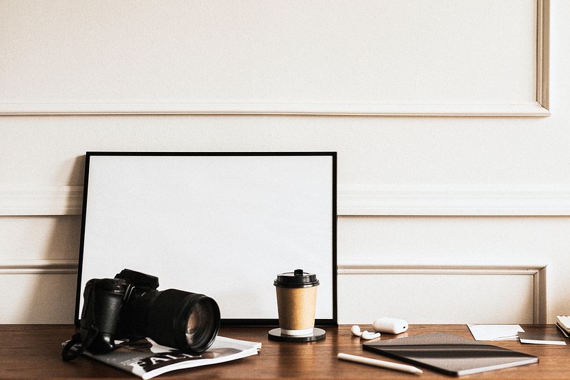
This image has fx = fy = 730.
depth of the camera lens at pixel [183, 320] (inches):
44
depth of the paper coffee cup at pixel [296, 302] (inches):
51
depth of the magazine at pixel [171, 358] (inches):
45
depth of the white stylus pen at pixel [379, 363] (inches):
45
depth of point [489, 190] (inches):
59
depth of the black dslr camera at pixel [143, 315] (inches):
45
